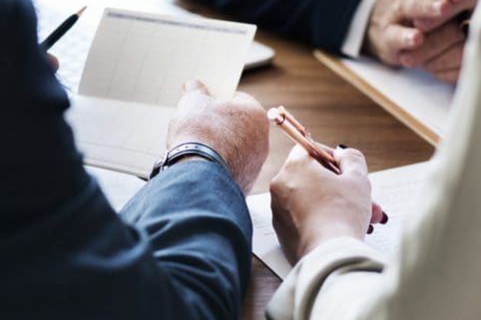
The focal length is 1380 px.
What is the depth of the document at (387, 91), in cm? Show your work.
Edge pixels: (315, 50), (439, 142)
Real span parallel to the image plane ≈ 16.2 cm
Apparent span = √((439 − 315)² + (142 − 50)²) = 154 px
Depth = focal length × real span ÷ apparent span = 1380 × 16.2 ÷ 154 = 145.2 cm
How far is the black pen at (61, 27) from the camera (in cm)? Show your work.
Edge pixels: (42, 48), (86, 6)
Real span parallel to the image plane ≈ 5.7 cm
Apparent span = √((86 − 42)² + (48 − 6)²) = 61 px
Depth = focal length × real span ÷ apparent span = 1380 × 5.7 ÷ 61 = 129.0 cm
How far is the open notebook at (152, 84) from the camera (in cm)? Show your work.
Edge pixels: (185, 17), (134, 175)
Real span parallel to the image plane ≈ 16.3 cm
Apparent span = √((185 − 134)² + (175 − 17)²) = 166 px
Depth = focal length × real span ÷ apparent span = 1380 × 16.3 ÷ 166 = 135.5 cm
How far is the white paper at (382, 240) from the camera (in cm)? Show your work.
Edge pixels: (247, 205), (426, 170)
Real span parallel to the image plane ≈ 15.5 cm
Apparent span = √((426 − 247)² + (205 − 170)²) = 182 px
Depth = focal length × real span ÷ apparent span = 1380 × 15.5 ÷ 182 = 117.5 cm
